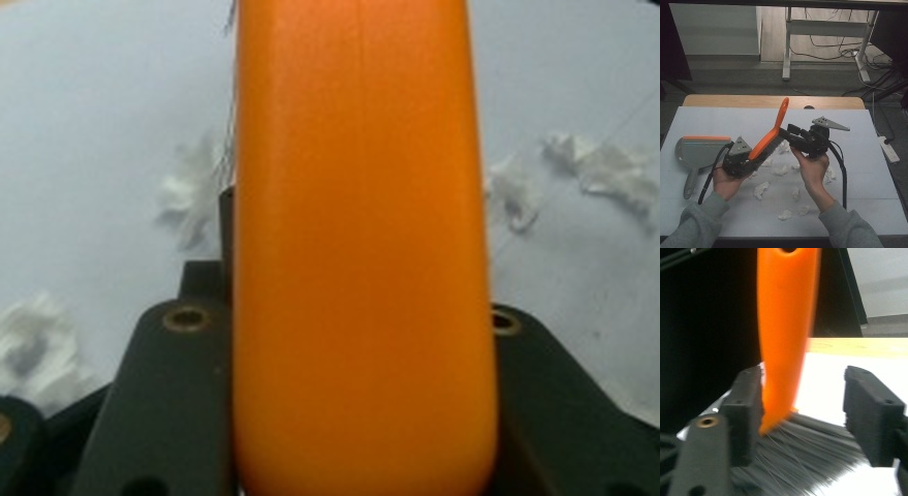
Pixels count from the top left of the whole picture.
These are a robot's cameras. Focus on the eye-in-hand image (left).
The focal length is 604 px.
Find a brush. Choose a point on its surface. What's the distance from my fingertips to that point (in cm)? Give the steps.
Where the fingertips would meet: pixel (293, 262), depth: about 10.8 cm
Brush: pixel (358, 248), depth: about 6.7 cm
Ahead = object depth - fingertip depth = 6.7 - 10.8 = -4.1 cm
Right of the fingertips: about 0.6 cm
Down from the fingertips: about 0.0 cm
Total distance = sqrt(ahead^2 + right^2 + down^2) = sqrt((-4.1)^2 + 0.6^2 + 0.0^2) = 4.1 cm
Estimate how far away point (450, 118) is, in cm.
7.1
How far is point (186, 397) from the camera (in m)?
0.069
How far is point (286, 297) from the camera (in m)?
0.066
